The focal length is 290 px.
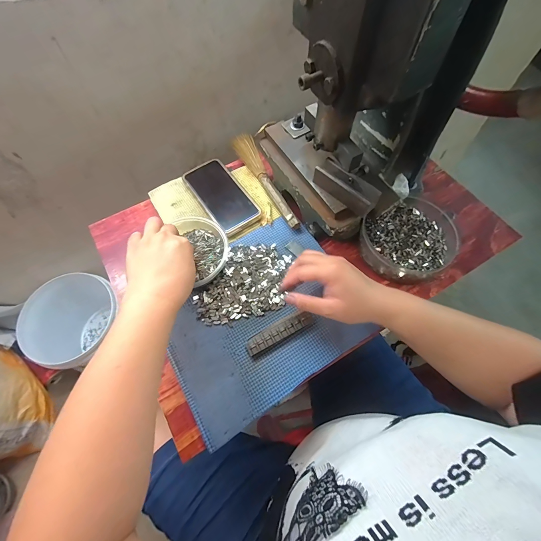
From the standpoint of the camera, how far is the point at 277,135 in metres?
0.46

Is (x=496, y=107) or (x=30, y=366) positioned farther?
(x=30, y=366)

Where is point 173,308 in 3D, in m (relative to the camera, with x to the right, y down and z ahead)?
(-0.104, 0.041, 0.306)

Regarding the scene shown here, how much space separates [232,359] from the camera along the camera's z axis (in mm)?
383

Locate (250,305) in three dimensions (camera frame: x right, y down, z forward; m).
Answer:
(-0.028, 0.050, 0.411)

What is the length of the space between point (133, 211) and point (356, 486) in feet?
1.64

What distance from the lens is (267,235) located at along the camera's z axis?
0.47m

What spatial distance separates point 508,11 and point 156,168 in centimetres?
86.1

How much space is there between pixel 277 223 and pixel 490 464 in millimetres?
377

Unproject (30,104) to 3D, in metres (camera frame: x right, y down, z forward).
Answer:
(-0.397, -0.276, 0.474)

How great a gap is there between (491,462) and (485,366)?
14.4cm

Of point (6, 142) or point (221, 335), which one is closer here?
point (221, 335)

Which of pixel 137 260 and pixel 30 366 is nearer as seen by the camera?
pixel 137 260

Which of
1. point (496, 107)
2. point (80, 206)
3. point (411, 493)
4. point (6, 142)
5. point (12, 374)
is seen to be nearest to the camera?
point (411, 493)

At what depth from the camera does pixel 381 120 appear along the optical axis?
1.329ft

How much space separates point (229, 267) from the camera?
0.43 meters

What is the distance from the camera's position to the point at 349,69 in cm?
27.8

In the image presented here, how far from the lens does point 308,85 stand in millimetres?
299

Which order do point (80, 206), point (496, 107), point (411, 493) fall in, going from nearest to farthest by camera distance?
point (411, 493), point (496, 107), point (80, 206)

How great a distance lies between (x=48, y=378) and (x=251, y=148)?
0.85 m

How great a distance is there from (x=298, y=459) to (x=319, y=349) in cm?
17.4

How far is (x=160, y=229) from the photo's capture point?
0.35 metres

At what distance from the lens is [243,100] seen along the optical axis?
61.5 centimetres
